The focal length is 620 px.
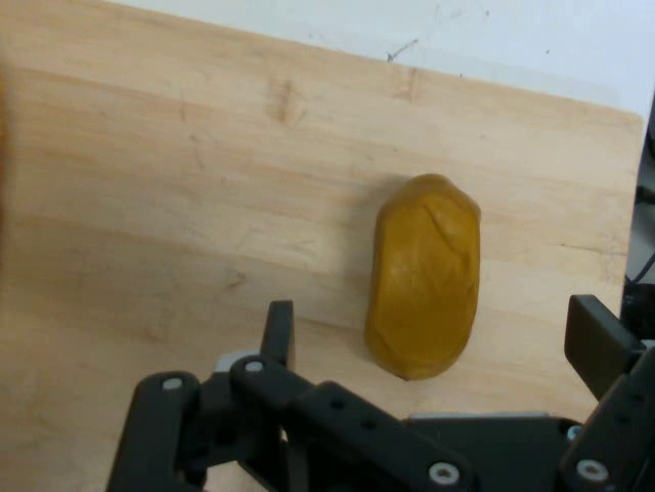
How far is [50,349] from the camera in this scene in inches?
11.80

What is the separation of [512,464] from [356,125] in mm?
245

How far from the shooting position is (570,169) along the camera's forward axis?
330 millimetres

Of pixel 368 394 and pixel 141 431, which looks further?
pixel 368 394

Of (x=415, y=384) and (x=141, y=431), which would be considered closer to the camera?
(x=141, y=431)

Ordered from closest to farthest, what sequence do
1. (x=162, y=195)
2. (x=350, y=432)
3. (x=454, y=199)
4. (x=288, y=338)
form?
(x=350, y=432) → (x=288, y=338) → (x=454, y=199) → (x=162, y=195)

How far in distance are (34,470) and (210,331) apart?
0.10 meters

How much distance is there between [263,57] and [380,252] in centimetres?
13.2

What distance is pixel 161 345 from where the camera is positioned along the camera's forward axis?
30.3cm

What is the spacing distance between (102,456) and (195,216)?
0.400ft

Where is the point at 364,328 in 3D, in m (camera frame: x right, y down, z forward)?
(0.017, 0.038, 0.279)

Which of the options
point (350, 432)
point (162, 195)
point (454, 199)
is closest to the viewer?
point (350, 432)

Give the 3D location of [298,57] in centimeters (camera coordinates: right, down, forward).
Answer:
(-1.6, -10.0, 33.2)

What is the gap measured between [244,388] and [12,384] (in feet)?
0.71

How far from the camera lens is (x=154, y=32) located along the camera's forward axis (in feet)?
1.08

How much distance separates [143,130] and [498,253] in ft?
0.63

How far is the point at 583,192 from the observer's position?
32.8 centimetres

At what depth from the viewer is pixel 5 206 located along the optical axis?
30.9 cm

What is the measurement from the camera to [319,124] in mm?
326

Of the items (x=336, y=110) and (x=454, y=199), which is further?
(x=336, y=110)

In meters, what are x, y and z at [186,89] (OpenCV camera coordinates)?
(-0.074, -0.081, 0.325)

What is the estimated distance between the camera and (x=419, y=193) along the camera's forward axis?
0.910 feet

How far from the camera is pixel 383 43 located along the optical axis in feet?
1.16
